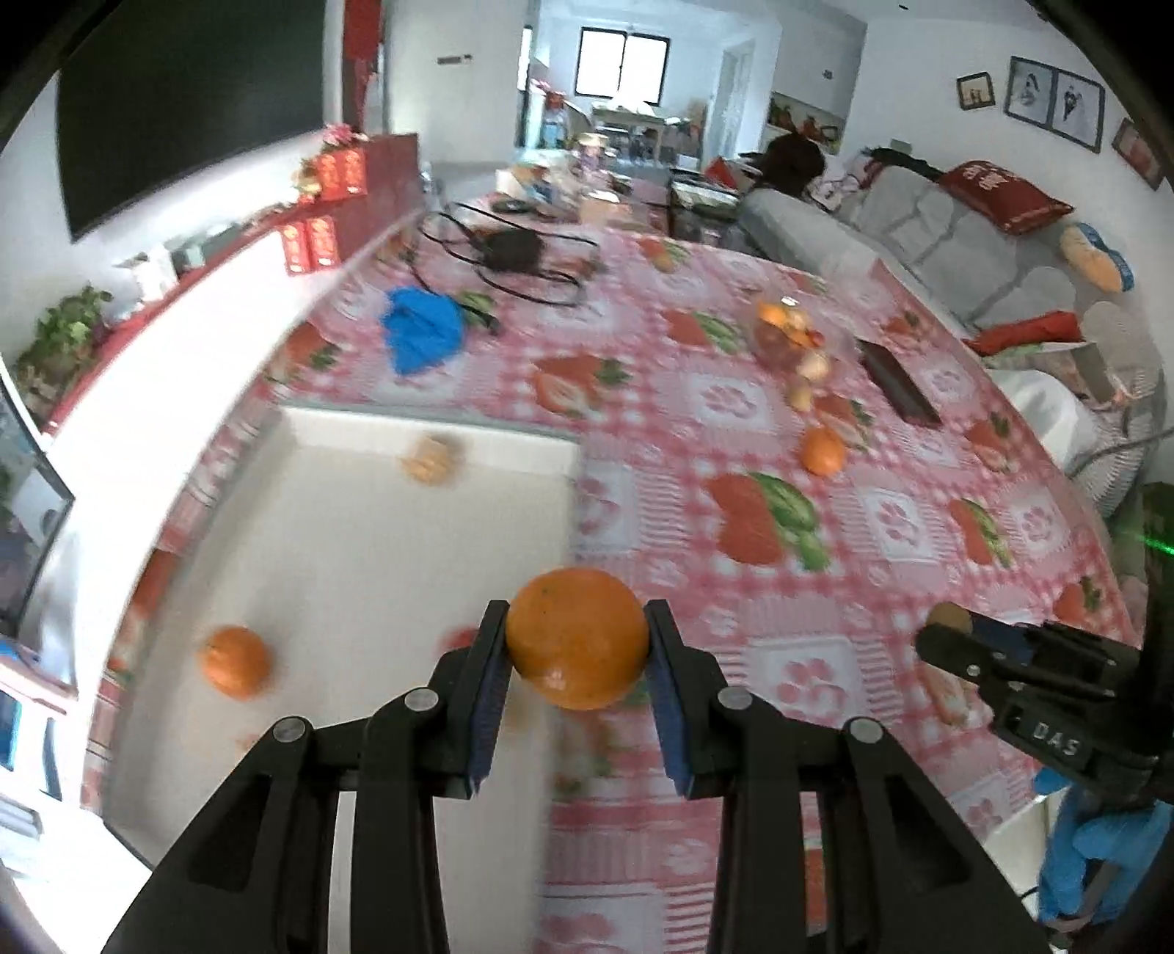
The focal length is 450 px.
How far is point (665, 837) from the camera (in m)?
0.155
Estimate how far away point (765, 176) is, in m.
1.991
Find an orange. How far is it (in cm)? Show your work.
Position in the image: (578, 637)
Edges: (506, 639), (649, 639)
Span in pixels = 649 - 506 = 143 px
Actual span ≈ 3.3 cm
Depth = focal length × actual span / span in pixels = 450 × 3.3 / 143 = 10.4 cm
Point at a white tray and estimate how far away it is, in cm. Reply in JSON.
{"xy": [353, 558], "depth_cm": 22.6}
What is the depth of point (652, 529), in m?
0.264
